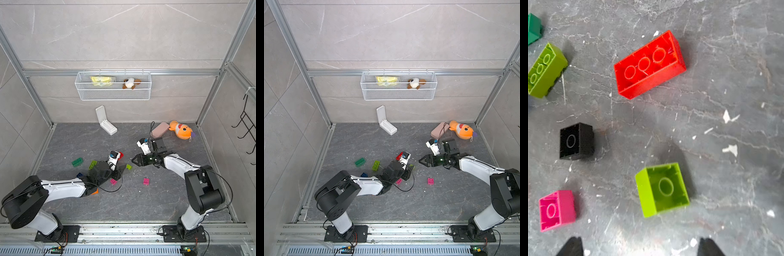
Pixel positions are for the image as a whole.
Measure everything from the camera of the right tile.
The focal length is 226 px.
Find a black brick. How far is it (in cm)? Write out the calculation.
Location: (576, 140)
Edge pixels: (559, 141), (594, 141)
Size in the image = 594 - 559 = 35 px
Real size ≈ 3.9 cm
Depth = focal length * real size / size in the image = 226 * 3.9 / 35 = 25.2 cm
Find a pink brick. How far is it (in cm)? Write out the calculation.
Location: (556, 209)
Edge pixels: (540, 212), (575, 208)
Size in the image = sqrt((575 - 540)^2 + (212 - 208)^2) = 35 px
Real size ≈ 3.9 cm
Depth = focal length * real size / size in the image = 226 * 3.9 / 35 = 25.2 cm
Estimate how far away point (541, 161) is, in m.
0.293
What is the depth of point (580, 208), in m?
0.241
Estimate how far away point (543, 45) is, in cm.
35.1
